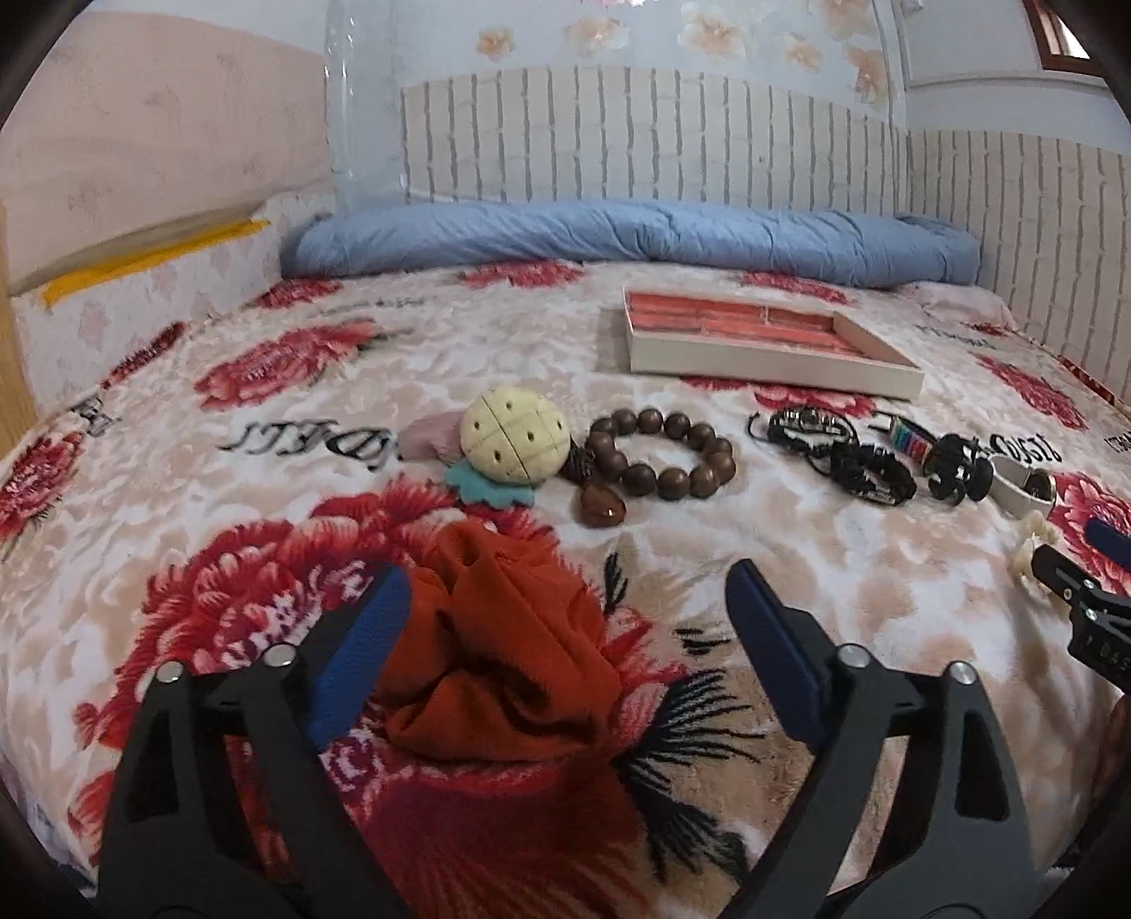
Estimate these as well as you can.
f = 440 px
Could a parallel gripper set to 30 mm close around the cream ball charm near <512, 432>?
No.
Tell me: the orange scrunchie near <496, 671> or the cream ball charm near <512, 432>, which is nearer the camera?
orange scrunchie
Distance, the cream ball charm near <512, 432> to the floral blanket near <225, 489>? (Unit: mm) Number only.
214
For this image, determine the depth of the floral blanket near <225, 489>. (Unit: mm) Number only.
238
